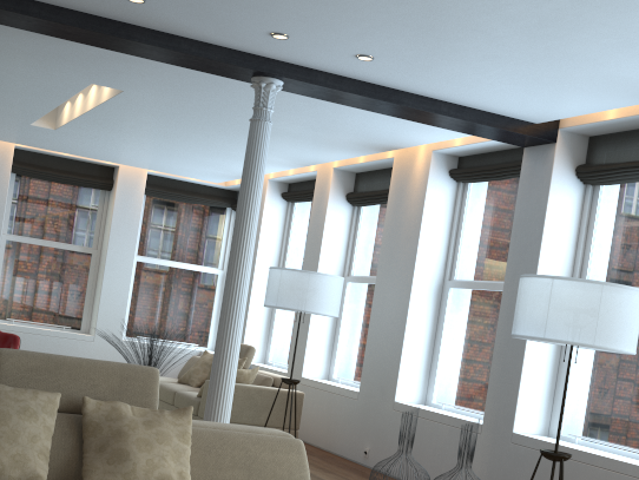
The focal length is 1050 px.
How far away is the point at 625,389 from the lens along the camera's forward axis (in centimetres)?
752

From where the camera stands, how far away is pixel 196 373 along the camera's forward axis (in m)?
11.4

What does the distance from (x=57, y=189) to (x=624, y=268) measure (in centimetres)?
852

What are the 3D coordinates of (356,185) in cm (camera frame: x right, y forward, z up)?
(40, 1171, 59)

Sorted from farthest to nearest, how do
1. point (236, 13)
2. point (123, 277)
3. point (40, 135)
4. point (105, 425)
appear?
point (123, 277), point (40, 135), point (236, 13), point (105, 425)

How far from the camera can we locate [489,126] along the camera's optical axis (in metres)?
7.94

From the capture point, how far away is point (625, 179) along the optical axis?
7.87 m

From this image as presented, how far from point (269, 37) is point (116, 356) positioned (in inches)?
324

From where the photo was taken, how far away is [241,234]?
723cm

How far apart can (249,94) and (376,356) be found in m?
3.01

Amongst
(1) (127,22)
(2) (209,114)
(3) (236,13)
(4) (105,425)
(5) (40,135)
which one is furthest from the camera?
(5) (40,135)

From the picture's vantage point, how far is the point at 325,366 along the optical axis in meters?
11.6

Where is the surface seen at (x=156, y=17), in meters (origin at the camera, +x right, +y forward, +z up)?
(-1.01, 6.53, 1.38)

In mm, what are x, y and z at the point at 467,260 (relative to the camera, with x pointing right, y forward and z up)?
(1331, 9657, -189)

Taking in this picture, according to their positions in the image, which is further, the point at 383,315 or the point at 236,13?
the point at 383,315

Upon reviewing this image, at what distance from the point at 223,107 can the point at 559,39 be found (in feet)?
12.5

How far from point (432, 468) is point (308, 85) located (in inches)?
139

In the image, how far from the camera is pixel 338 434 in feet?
34.3

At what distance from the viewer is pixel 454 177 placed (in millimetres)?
9838

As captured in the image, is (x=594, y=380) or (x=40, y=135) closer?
(x=594, y=380)

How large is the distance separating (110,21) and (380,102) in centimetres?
202

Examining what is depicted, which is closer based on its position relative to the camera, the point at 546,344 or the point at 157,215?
the point at 546,344

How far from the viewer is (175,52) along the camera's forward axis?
693 cm
